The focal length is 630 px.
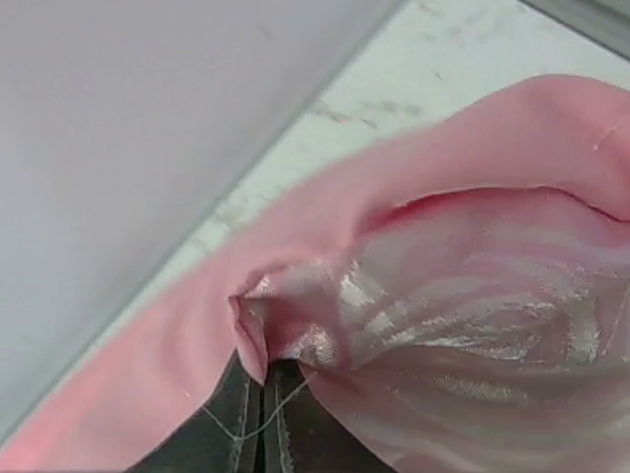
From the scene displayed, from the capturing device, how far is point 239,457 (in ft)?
0.265

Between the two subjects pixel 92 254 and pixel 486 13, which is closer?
pixel 486 13

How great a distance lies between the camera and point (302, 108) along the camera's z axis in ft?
2.338

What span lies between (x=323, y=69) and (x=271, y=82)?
6.0 centimetres

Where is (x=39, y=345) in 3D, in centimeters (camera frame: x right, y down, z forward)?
(-36.2, 14.3, 79.1)

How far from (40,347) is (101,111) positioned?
1.126ft

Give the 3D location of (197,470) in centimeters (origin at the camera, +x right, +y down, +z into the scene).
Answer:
(-1.4, 2.9, 7.5)

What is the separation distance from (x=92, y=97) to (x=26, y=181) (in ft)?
0.390

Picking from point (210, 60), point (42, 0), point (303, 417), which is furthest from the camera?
point (210, 60)

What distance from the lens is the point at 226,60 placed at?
666 mm

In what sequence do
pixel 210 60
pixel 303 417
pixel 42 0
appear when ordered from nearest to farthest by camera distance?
1. pixel 303 417
2. pixel 42 0
3. pixel 210 60

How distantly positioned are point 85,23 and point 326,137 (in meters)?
0.259

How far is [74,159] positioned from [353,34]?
1.094ft

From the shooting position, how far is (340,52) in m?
0.710

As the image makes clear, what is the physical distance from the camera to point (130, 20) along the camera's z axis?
0.601 metres

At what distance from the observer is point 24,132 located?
2.038 feet

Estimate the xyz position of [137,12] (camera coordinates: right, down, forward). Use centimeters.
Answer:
(-17.1, -21.4, 59.9)

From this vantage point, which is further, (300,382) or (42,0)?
(42,0)

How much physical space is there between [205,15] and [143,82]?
0.093 metres

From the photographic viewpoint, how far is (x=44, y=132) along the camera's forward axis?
0.629 m

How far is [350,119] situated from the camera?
65.3 cm

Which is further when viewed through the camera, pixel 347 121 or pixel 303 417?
pixel 347 121

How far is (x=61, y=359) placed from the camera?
0.819m
